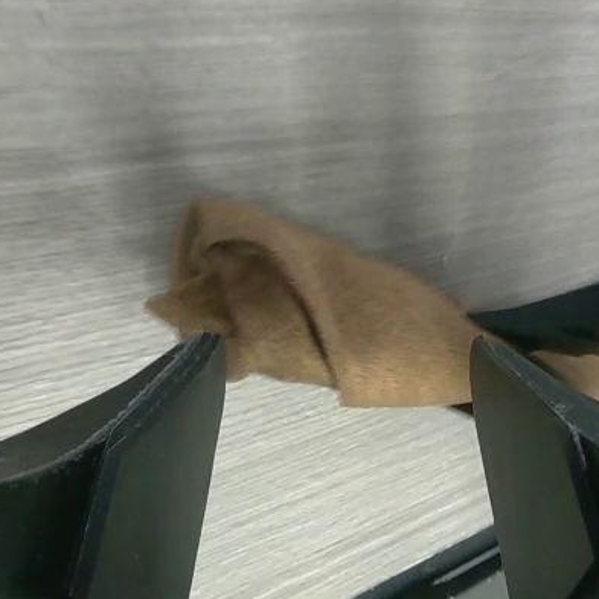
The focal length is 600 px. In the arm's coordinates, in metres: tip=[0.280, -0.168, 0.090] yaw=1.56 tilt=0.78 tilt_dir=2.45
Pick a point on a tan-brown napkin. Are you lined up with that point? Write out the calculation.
Tan-brown napkin: at (307, 310)
Going straight down, the gripper lands at: (275, 300)
Error right in the picture ≈ 0.008 m
Error up in the picture ≈ -0.003 m
Picture right, in the arm's axes = (cos(yaw), sin(yaw)) = (cos(1.56), sin(1.56)) = (0.011, 1.000)
Picture up, in the arm's axes = (-sin(yaw), cos(yaw)) = (-1.000, 0.011)
Move = error right · picture right + error up · picture up = 0.008 · (0.011, 1.000) + (-0.003) · (-1.000, 0.011) = (0.003, 0.008) m
Goal = tip + move = (0.280, -0.168) + (0.003, 0.008) = (0.283, -0.160) m
Distance to move = √(0.003² + 0.008²) = 0.009 m
Lined up (within 0.02 m)? 0.009 < 0.02, so yes
